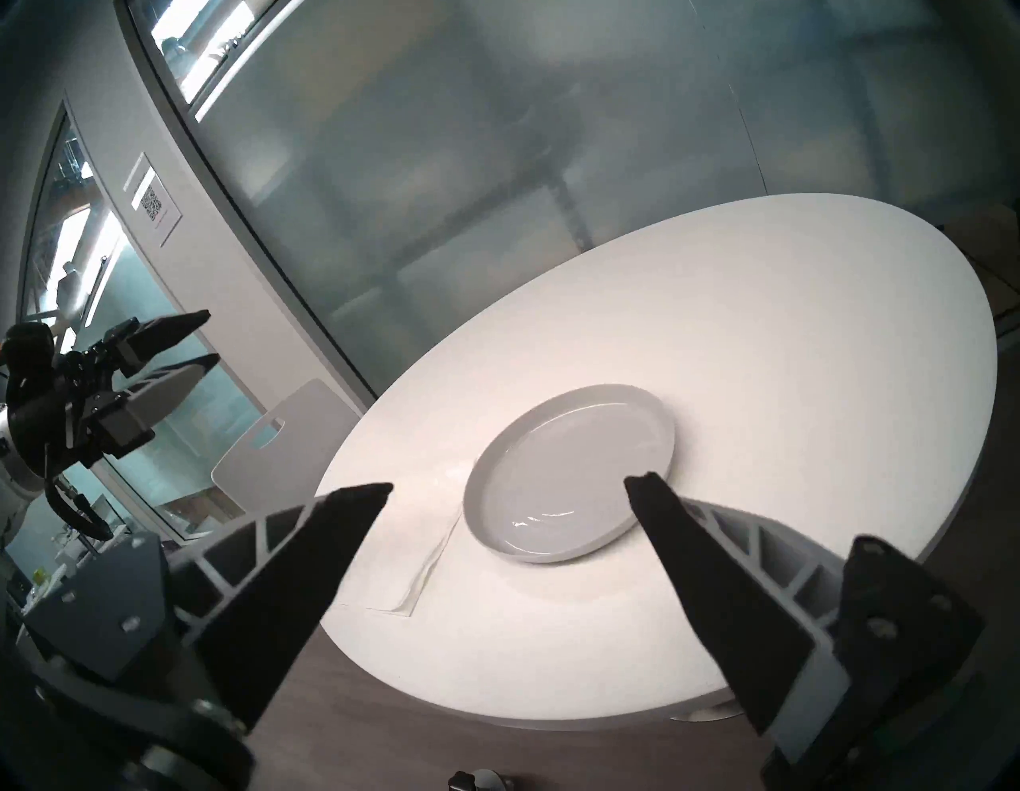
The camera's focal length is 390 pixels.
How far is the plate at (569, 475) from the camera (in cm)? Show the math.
Physical span ≈ 18.0 cm
Opposite edges: (472, 532), (671, 419)
Apparent span = √((671 − 472)² + (532 − 419)²) = 229 px
Distance = focal length × physical span / apparent span = 390 × 18.0 / 229 = 30.7 cm
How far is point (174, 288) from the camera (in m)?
1.290
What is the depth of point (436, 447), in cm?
48.2
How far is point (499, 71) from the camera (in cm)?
81.0
